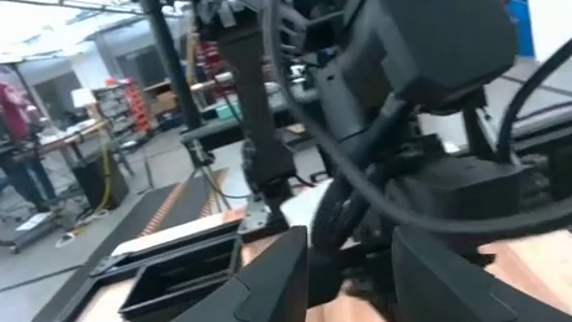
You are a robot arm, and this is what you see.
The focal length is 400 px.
lens-to-point at x=52, y=95 distance	15.1 feet.
extra depth of the point at x=93, y=116 over the point at x=248, y=281	14.8 feet.
distance camera to the point at x=175, y=70	3.6 feet.
the point at x=115, y=203 camera depth	14.0 feet.
depth of the point at x=54, y=35	15.0 feet.
the point at x=219, y=111 distance from viewpoint	3.7 feet.
Euclidean distance the point at x=248, y=281 to the point at x=54, y=35	17.5 feet.
